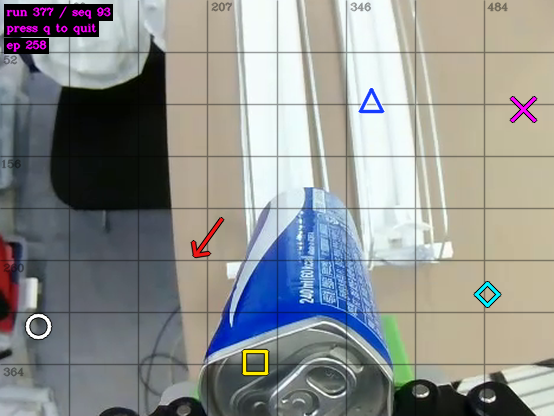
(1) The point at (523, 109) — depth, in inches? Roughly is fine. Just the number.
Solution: 18
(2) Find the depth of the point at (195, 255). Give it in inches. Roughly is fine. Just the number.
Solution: 18
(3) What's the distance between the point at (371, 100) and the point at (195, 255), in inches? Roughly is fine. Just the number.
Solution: 10
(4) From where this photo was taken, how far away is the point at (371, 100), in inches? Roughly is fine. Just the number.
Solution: 18
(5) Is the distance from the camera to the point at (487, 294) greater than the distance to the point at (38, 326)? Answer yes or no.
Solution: No
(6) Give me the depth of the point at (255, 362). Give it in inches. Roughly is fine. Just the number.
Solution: 4
